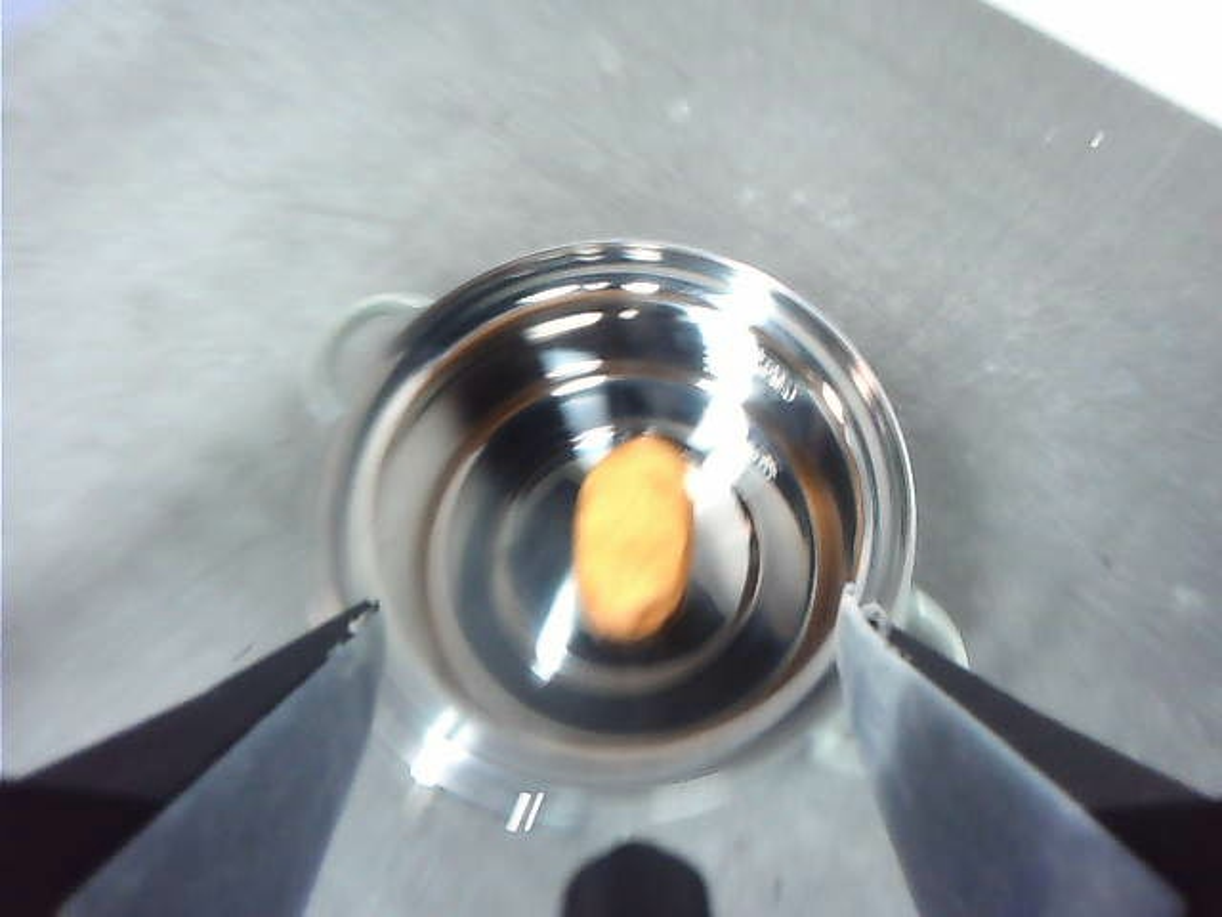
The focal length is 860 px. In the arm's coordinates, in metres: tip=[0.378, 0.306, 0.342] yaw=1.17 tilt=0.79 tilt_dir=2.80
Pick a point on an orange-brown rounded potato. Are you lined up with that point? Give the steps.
Orange-brown rounded potato: at (634, 537)
Going straight down, the gripper lands at: (648, 749)
Offset right in the picture: about -0.006 m
Offset up in the picture: about 0.090 m
Picture right, in the arm's axes = (cos(yaw), sin(yaw)) = (cos(1.17), sin(1.17)) = (0.390, 0.921)
Picture up, in the arm's axes = (-sin(yaw), cos(yaw)) = (-0.921, 0.390)
Move = offset right * picture right + offset up * picture up = -0.006 * (0.390, 0.921) + 0.090 * (-0.921, 0.390) = (-0.085, 0.030) m
Target = tip + move = (0.378, 0.306) + (-0.085, 0.030) = (0.293, 0.336) m
Length of the move = sqrt((-0.085)^2 + 0.030^2) = 0.090 m
Lined up (within 0.02 m)? 0.090 >= 0.02, so no
